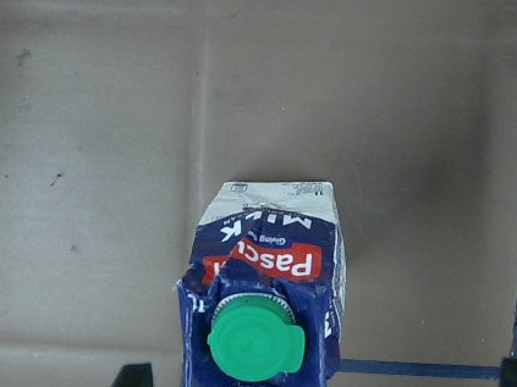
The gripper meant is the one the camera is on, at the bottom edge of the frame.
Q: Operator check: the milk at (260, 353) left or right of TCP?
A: Left.
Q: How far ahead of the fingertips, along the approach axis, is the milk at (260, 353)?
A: 5.1 centimetres.
